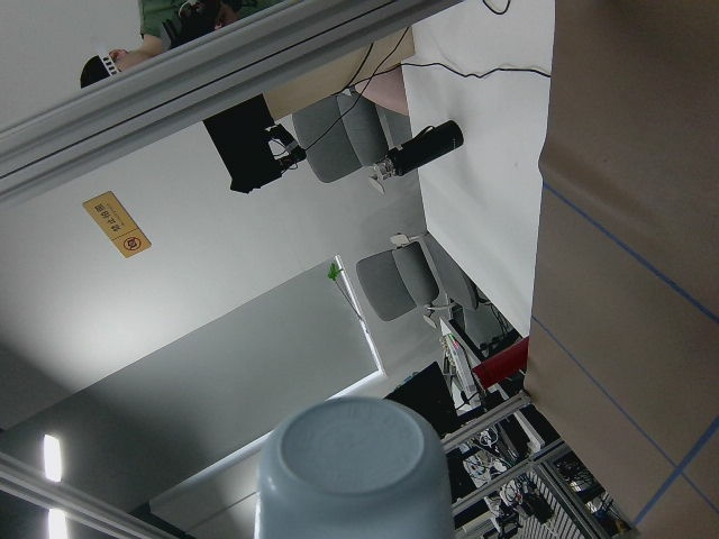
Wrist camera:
I'd like the distance from the camera to pixel (476,173).
=> approximately 1.31 m
How far away from the viewer does pixel (391,305) sit?
=> approximately 3.25 m
Report the depth value at pixel (239,63).
=> approximately 0.48 m
I want to know how far pixel (476,173) is from pixel (239,63).
=> approximately 0.93 m
What's the spatial distance between pixel (566,437) and pixel (391,305)?
=> approximately 1.95 m
Is it pixel (566,437) or pixel (155,78) that's closer to the camera?
=> pixel (155,78)
I'm trying to figure out if pixel (643,399) or pixel (452,137) is closer to the camera. Which?
=> pixel (643,399)
how far is pixel (643,399) from pixel (452,137) in real life
=> approximately 0.72 m
